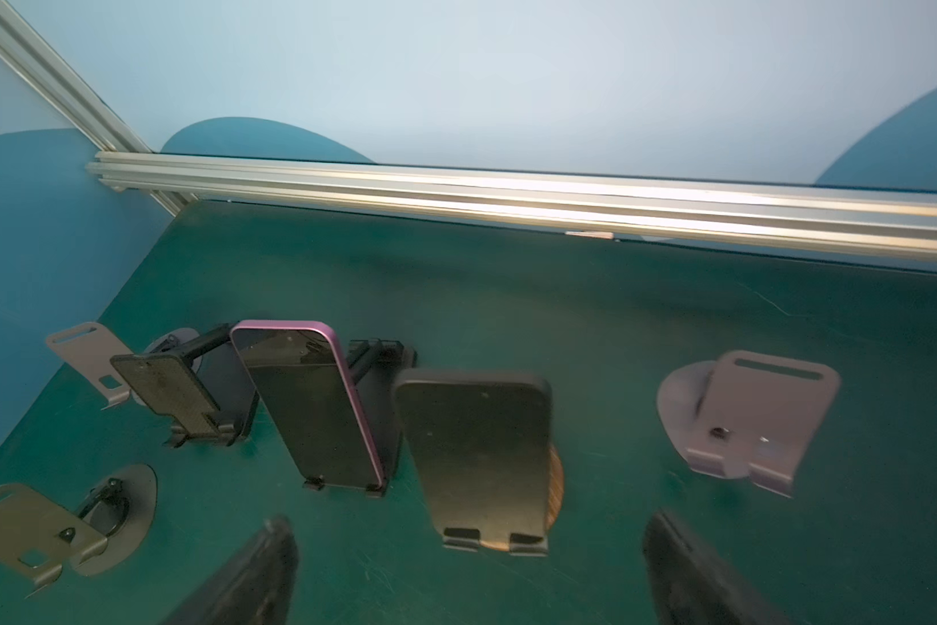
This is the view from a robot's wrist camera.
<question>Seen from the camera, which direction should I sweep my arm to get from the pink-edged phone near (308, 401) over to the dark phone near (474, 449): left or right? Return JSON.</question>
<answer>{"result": "right"}</answer>
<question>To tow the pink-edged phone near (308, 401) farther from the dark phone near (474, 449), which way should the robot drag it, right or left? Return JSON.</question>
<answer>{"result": "left"}</answer>
